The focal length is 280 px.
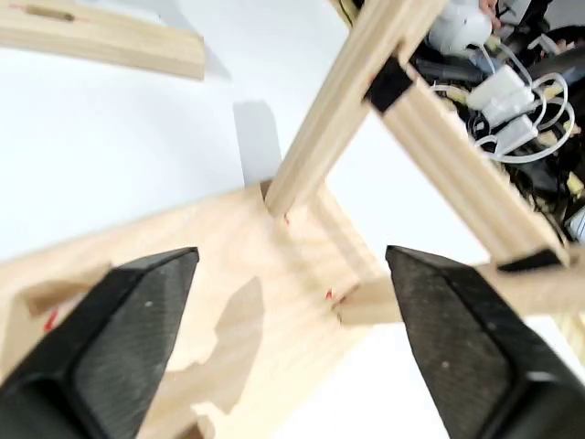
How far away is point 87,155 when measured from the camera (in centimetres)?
17.6

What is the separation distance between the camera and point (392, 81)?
0.129m

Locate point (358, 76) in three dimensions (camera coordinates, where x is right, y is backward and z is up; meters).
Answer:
(0.030, -0.126, 0.072)

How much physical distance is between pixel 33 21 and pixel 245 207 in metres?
0.194

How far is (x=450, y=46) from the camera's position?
0.493 metres

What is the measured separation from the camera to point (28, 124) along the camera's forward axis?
0.168 meters

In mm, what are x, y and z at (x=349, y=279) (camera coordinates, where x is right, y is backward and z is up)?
(42, -203, -33)

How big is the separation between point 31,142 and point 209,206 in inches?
4.40

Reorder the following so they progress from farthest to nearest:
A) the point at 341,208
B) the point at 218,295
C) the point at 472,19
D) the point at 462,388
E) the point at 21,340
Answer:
the point at 472,19
the point at 341,208
the point at 218,295
the point at 21,340
the point at 462,388

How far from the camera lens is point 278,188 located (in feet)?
0.591

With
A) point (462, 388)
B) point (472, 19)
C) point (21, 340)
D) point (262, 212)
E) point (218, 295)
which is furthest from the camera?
point (472, 19)

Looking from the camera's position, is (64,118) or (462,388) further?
(64,118)

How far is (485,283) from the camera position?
0.220 ft

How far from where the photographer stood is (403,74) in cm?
12.6

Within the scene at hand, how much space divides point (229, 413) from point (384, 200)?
24.1 cm

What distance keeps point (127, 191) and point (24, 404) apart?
0.158m

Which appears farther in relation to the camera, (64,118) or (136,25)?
(136,25)

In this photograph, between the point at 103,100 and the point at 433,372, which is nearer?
the point at 433,372

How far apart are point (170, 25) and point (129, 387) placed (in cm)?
31.2

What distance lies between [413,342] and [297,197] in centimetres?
12.4

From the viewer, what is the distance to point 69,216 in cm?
15.9

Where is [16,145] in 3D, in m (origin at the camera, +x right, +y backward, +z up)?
(-0.162, -0.160, 0.052)

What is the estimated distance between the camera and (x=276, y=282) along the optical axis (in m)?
0.175
